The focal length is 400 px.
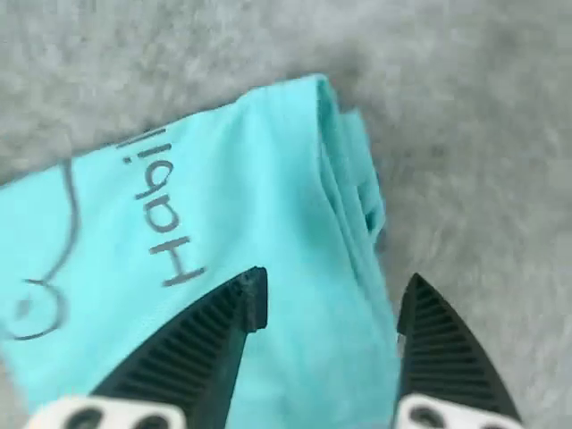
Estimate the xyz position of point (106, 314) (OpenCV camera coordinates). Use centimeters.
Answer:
(-7.3, 3.8, 15.7)

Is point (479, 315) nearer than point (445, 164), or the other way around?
point (445, 164)

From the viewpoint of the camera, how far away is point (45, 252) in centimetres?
15.3

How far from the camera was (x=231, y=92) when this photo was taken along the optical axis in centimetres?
15.8

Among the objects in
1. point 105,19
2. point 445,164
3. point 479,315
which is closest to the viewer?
point 105,19

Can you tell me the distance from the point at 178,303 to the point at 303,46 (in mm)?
110

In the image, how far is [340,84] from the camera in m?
0.160

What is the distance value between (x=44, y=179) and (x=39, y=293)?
4.4 cm

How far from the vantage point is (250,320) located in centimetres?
11.9

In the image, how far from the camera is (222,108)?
0.152m

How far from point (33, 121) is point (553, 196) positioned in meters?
0.219

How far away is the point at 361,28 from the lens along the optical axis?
15.5 cm

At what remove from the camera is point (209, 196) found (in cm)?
14.9

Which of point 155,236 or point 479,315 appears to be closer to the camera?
point 155,236

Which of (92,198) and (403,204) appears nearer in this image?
(92,198)

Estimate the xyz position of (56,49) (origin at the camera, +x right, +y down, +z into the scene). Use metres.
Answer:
(-0.088, -0.061, 0.149)

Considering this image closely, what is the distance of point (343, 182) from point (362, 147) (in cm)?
1.8

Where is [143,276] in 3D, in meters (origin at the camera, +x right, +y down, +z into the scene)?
(-0.057, 0.023, 0.154)

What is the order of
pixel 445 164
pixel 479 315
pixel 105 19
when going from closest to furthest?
pixel 105 19
pixel 445 164
pixel 479 315

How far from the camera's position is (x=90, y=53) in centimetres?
15.1

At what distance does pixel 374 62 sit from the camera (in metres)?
0.159

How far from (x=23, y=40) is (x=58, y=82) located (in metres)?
0.018
